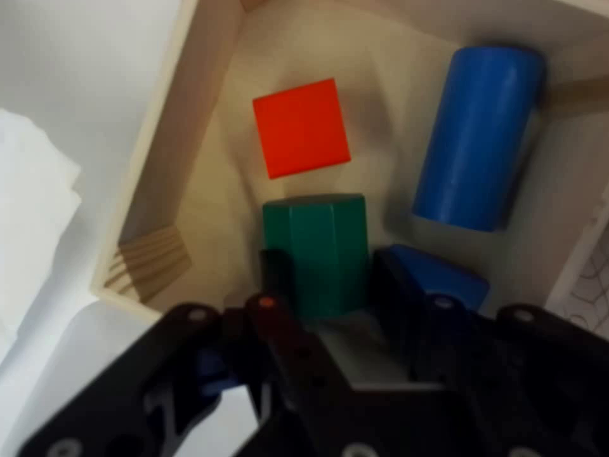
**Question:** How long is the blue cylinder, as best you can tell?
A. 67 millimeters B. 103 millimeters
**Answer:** A. 67 millimeters

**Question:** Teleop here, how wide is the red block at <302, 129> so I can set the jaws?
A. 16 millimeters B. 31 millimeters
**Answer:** B. 31 millimeters

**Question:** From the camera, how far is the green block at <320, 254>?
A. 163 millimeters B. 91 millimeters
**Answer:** A. 163 millimeters

